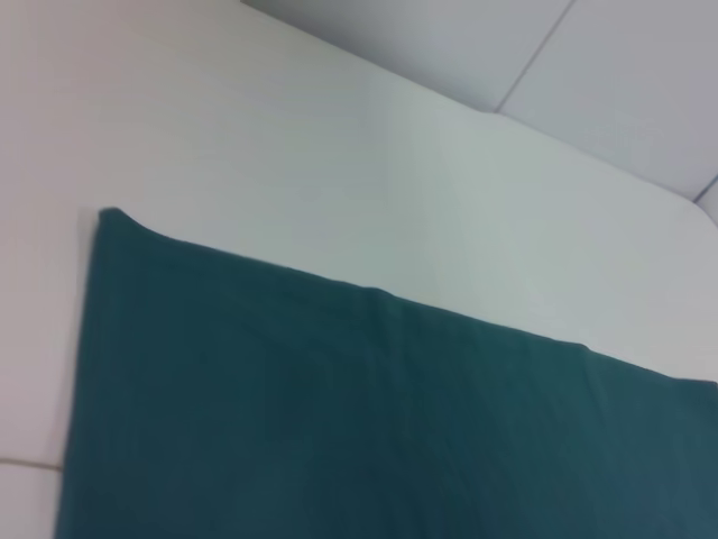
Could you estimate how far the surface at (x=283, y=65) is from the camera, in millimetres? roughly 665mm
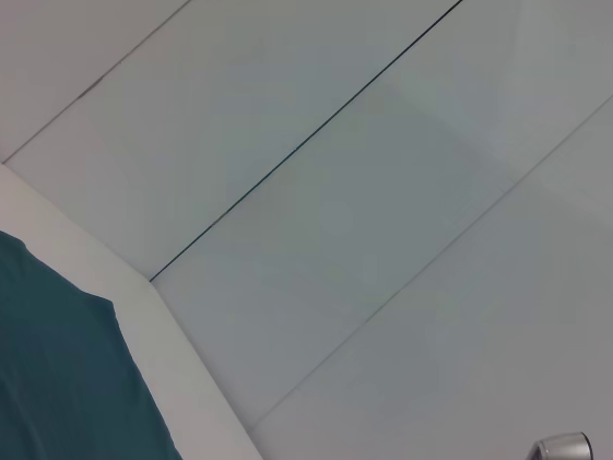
Could you estimate how far the surface at (x=539, y=144) is from the camera, in millimetres? roughly 1099mm
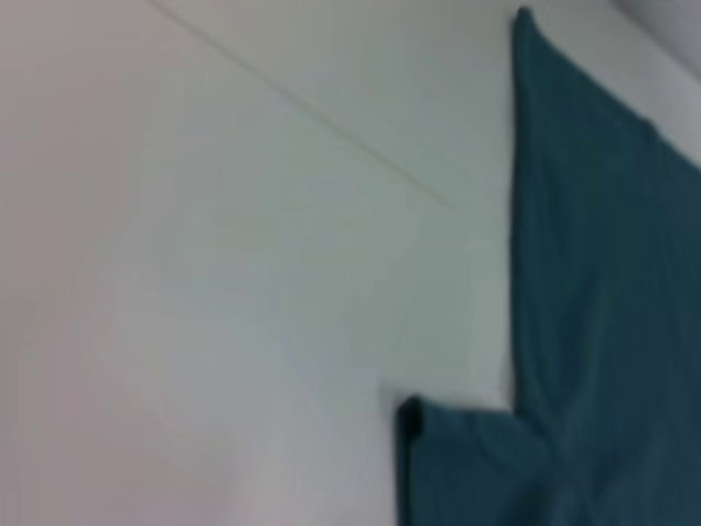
Could you estimate how far the surface at (x=402, y=367) is from the camera, in millimetres? roughly 299mm
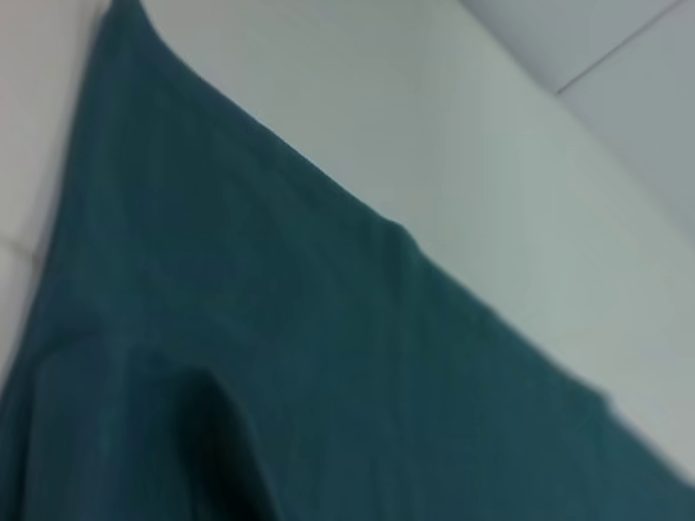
Could you estimate how far the surface at (x=690, y=165) is from the camera, in millimetres? roughly 1024mm
